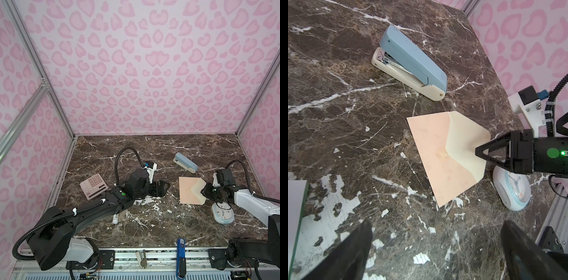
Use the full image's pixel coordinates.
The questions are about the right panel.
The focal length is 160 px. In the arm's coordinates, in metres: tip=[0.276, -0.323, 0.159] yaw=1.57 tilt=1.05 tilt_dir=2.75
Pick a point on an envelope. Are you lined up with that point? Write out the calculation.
Envelope: pixel (436, 155)
Spot straight below the gripper: (371, 228)
Offset right in the picture ≈ 0.098 m
Offset up in the picture ≈ 0.114 m
Picture right, in the arm's axes = (cos(yaw), sin(yaw)) = (cos(1.57), sin(1.57)) = (0.001, 1.000)
Picture up, in the arm's axes = (-sin(yaw), cos(yaw)) = (-1.000, 0.001)
Move = offset right · picture right + offset up · picture up = 0.098 · (0.001, 1.000) + 0.114 · (-1.000, 0.001) = (-0.114, 0.098) m
Target = tip + move = (0.276, -0.323) + (-0.114, 0.098) = (0.162, -0.225) m
Distance to move = √((-0.114)² + 0.098²) = 0.150 m
Lined up (within 0.02 m)? 0.150 ≥ 0.02, so no
